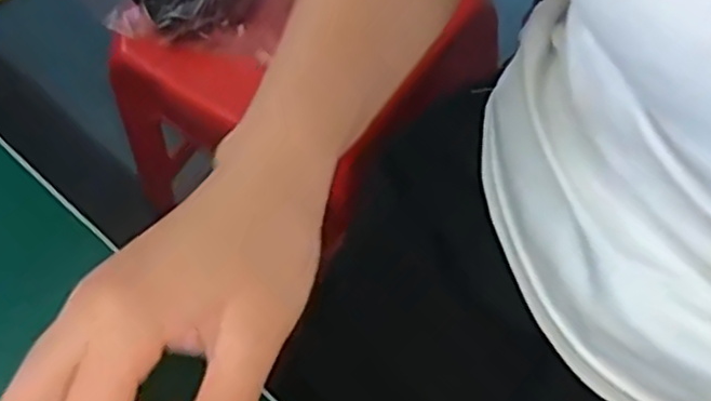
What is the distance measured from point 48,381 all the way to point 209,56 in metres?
0.50

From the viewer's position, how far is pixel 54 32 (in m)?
1.25

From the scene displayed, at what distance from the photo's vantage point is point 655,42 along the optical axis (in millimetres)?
255

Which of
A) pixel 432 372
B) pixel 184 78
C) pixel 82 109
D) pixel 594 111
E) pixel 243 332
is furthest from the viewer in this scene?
pixel 82 109

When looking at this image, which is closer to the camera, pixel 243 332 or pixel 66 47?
pixel 243 332

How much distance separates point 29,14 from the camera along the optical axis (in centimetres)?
129.1

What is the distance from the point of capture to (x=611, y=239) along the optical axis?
35.0 cm

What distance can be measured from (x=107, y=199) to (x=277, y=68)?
3.051 feet

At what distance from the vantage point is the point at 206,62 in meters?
0.70

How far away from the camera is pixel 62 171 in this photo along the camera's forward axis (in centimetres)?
116.3

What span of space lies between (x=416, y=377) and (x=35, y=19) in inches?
43.02

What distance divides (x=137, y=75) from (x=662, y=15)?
1.942 feet

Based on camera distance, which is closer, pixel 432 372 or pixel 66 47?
pixel 432 372

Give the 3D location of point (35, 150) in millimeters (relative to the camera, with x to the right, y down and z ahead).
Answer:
(-485, -75, 1156)

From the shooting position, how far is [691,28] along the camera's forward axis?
23.9cm

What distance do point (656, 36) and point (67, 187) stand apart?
1.05 metres

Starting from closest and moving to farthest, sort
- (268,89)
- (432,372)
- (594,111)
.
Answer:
(268,89) < (594,111) < (432,372)

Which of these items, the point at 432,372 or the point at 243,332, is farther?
the point at 432,372

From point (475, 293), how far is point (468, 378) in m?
0.05

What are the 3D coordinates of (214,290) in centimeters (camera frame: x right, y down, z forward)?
(-4.3, 2.7, 23.7)

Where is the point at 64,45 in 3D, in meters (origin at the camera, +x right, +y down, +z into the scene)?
(-0.470, -0.249, 1.231)

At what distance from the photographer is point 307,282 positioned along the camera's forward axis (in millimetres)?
258

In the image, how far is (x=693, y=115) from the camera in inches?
10.39
